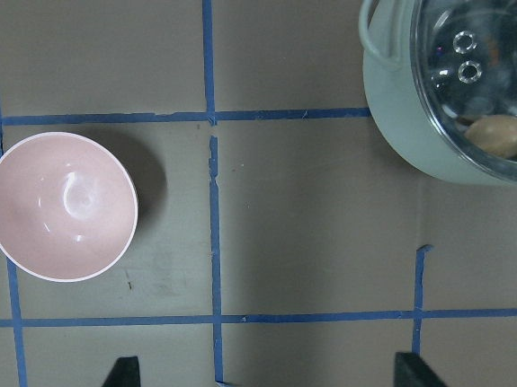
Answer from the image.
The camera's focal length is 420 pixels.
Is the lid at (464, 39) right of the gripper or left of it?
right

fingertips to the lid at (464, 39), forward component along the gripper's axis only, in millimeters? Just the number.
268

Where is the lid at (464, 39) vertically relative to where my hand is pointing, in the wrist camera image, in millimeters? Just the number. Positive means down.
-204

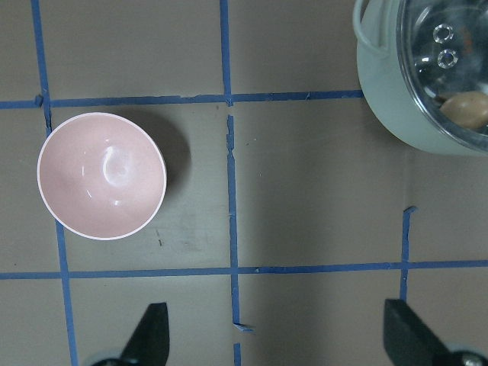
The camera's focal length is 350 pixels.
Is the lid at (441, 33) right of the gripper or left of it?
right

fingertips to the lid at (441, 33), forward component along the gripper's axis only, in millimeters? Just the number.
267

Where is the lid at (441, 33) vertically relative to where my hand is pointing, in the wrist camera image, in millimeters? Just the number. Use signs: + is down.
-204

